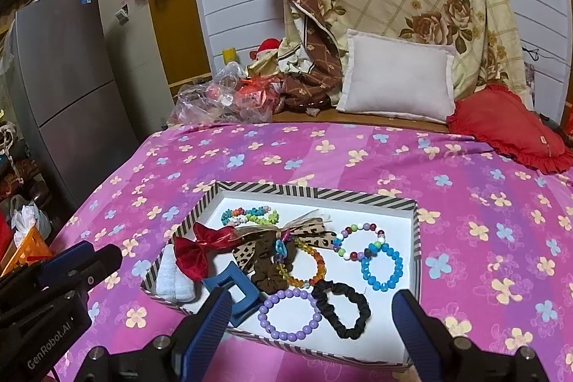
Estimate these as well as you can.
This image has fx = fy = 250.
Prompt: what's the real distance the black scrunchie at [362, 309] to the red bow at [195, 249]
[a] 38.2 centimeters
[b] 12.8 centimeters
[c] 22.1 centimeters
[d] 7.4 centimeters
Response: [c]

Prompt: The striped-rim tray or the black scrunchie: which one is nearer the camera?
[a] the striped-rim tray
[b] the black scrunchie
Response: [b]

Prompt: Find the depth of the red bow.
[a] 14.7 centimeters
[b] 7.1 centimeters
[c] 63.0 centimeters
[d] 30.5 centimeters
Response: [d]

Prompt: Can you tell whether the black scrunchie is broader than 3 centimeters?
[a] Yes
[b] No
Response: [a]

